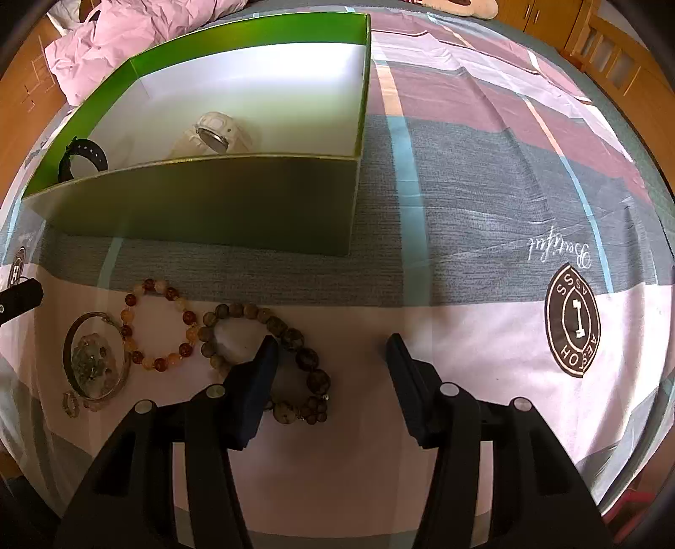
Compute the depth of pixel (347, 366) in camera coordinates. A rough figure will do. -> approximately 119 mm
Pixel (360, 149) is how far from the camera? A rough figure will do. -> approximately 71 mm
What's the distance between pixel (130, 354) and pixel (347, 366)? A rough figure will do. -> approximately 131 mm
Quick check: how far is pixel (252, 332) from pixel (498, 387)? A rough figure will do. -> approximately 137 mm
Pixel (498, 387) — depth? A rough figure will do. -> approximately 113 mm
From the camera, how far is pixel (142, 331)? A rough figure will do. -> approximately 123 mm
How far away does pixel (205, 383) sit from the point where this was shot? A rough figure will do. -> approximately 115 mm
